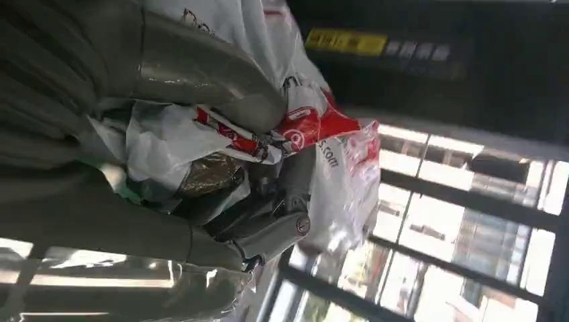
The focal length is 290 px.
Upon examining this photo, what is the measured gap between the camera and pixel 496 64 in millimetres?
280

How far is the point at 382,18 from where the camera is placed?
13.40 inches

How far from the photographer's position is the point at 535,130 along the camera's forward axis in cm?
25.4

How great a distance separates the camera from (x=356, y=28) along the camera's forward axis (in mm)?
350

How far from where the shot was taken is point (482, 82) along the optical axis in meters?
0.281

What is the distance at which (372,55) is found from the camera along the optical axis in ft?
1.093

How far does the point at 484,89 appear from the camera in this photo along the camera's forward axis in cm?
27.9
